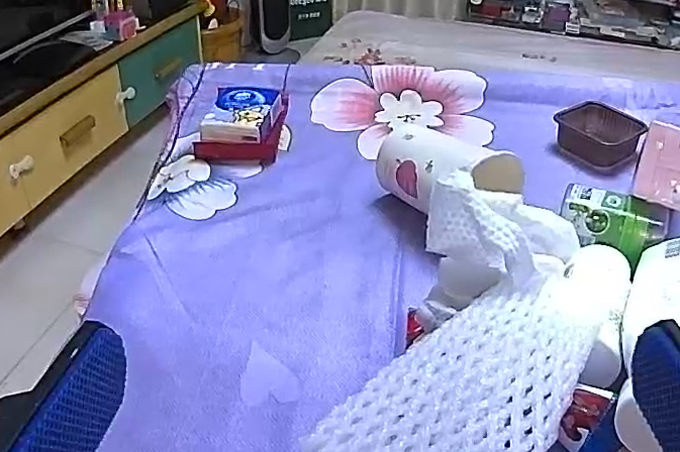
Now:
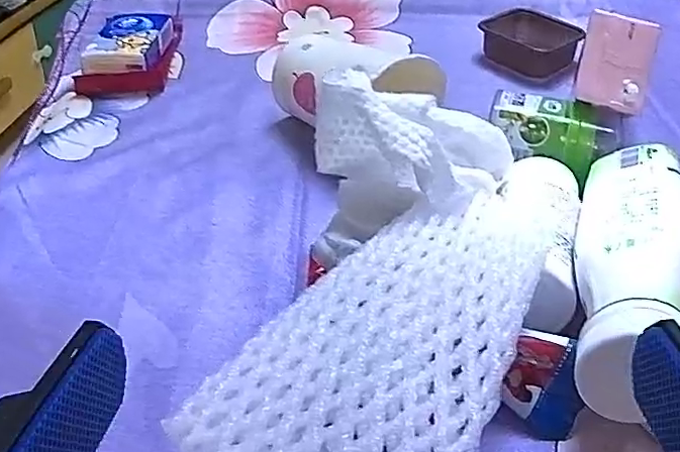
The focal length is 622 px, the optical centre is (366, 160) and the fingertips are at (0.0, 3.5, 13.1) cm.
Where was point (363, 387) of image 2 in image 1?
[458, 419]
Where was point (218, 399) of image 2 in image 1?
[346, 423]
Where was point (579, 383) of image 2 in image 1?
[618, 429]
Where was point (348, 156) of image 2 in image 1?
[452, 242]
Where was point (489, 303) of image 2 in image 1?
[554, 362]
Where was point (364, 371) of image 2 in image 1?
[459, 407]
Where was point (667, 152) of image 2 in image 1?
out of view
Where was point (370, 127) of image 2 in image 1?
[473, 221]
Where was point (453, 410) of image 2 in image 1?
[523, 438]
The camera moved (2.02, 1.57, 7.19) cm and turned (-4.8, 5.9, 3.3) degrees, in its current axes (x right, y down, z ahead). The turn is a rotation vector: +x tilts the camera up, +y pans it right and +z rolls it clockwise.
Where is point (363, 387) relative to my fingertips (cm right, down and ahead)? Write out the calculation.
Same point in image 1: (458, 419)
Lens distortion: too large to triangulate
Depth by eye ≈ 19.0 cm
Right of the camera ≈ -0.1 cm
Down from the camera ≈ 7.3 cm
Offset = (right, down, depth) − fingertips = (-0.1, 7.3, 19.0) − (0.0, 3.5, 13.1) = (-0.1, 3.8, 5.9) cm
Between the fingers? no
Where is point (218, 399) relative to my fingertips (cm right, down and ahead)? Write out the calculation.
Same point in image 1: (346, 423)
Lens distortion: too large to triangulate
Depth by eye ≈ 19.4 cm
Right of the camera ≈ -5.0 cm
Down from the camera ≈ 8.1 cm
Offset = (right, down, depth) − fingertips = (-5.0, 8.1, 19.4) − (0.0, 3.5, 13.1) = (-5.0, 4.6, 6.3) cm
Between the fingers? no
